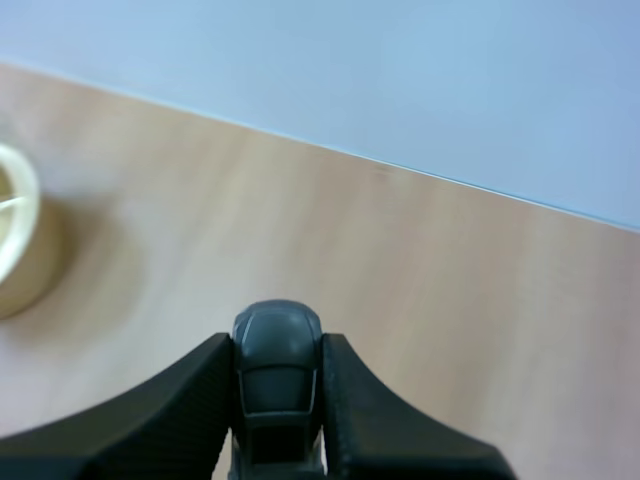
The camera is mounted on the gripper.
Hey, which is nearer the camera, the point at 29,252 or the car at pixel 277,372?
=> The car at pixel 277,372.
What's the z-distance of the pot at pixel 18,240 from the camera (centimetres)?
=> 30.2 cm.
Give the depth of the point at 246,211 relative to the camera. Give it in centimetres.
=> 35.5 cm.
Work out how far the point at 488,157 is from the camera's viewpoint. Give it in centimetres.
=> 29.8 cm.
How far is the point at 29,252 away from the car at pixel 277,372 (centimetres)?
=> 32.5 cm.
